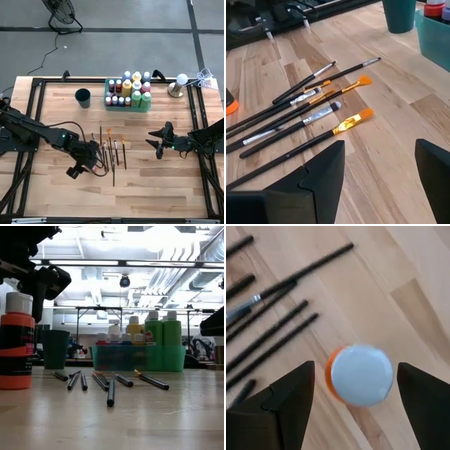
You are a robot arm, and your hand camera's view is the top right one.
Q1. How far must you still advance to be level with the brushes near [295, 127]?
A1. Around 13.6 cm to go.

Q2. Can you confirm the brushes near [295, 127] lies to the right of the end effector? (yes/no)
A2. no

